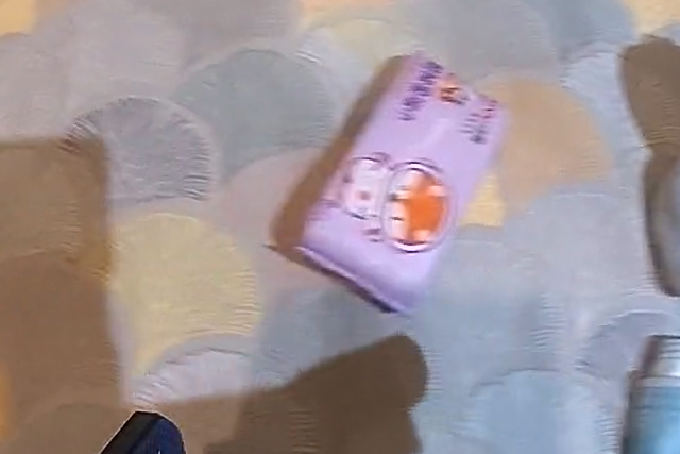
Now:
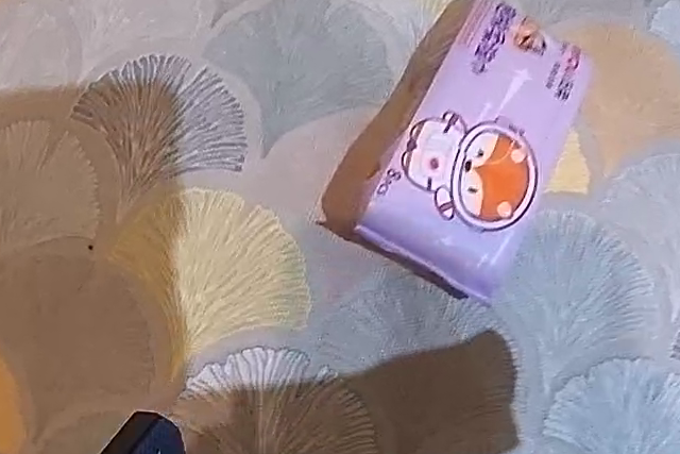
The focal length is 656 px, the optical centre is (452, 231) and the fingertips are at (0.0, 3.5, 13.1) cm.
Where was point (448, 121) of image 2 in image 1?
[378, 160]
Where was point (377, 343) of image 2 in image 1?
[315, 350]
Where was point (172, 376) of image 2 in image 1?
[138, 373]
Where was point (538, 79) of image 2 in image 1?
[457, 126]
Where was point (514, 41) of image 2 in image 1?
[439, 94]
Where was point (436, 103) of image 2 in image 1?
[368, 145]
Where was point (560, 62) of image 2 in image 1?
[478, 112]
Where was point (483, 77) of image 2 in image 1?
[410, 123]
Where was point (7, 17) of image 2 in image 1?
[2, 55]
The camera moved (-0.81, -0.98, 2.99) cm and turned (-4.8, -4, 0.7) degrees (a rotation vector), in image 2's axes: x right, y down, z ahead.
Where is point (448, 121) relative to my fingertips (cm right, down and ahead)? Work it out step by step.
Match in image 1: (378, 160)
Lens distortion: small
With the camera's turn undone = (378, 160) rotated by (4.8, 4, -0.7) degrees = (422, 105)
Shift in x = 422 - 448 = -26 px
Pixels from centre = 422 - 452 = -30 px
Depth = (focal length · move right - pixels from centre · move ahead) / shift = (656 · (-0.81) - (-30) · 2.99) / (-26) = (-531.36 - (-89.7)) / (-26) = -441.66 / (-26) = 17.0 cm
Right of the camera = (x - centre x) · depth / focal length = (448 - 452) · 17.0 / 656 = -0.1 cm
Down from the camera = (y - centre y) · depth / focal length = (121 - 231) · 17.0 / 656 = -2.9 cm
Offset = (right, down, depth) - fingertips = (-0.1, -2.9, 17.0) - (0.0, 3.5, 13.1) = (-0.1, -6.4, 3.9) cm
Would closing now pinch that exact spot? no
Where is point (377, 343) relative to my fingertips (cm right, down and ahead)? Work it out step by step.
Match in image 1: (315, 350)
Lens distortion: small
With the camera's turn undone = (315, 350) rotated by (4.8, 4, -0.7) degrees = (365, 294)
Shift in y = 294 - 343 = -49 px
Pixels from centre = 294 - 231 = 63 px
Depth = (focal length · move down - pixels from centre · move ahead) / shift = (656 · (-0.98) - 63 · 2.99) / (-49) = (-642.88 - 188.37) / (-49) = -831.25 / (-49) = 17.0 cm
Right of the camera = (x - centre x) · depth / focal length = (377 - 452) · 17.0 / 656 = -1.9 cm
Down from the camera = (y - centre y) · depth / focal length = (343 - 231) · 17.0 / 656 = 2.9 cm
Offset = (right, down, depth) - fingertips = (-1.9, 2.9, 17.0) - (0.0, 3.5, 13.1) = (-1.9, -0.6, 3.9) cm
Would closing now pinch that exact spot? no
